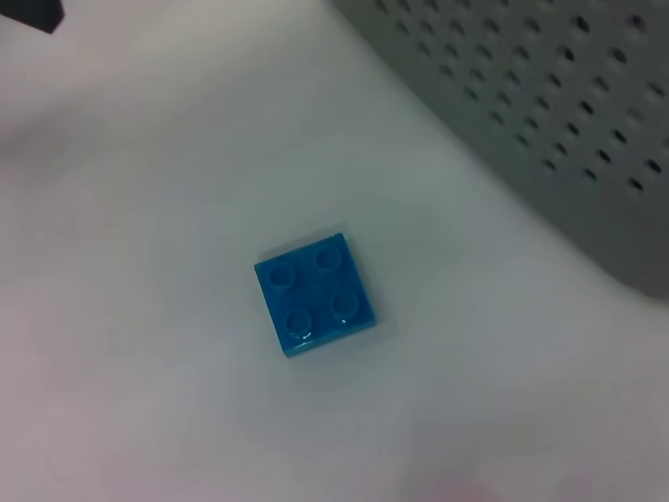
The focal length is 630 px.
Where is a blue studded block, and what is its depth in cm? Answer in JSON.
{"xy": [314, 298], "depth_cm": 20.5}
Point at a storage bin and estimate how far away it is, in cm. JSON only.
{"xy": [554, 126], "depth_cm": 17.0}
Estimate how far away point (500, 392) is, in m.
0.200
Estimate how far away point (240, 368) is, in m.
0.206
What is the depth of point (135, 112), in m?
0.237
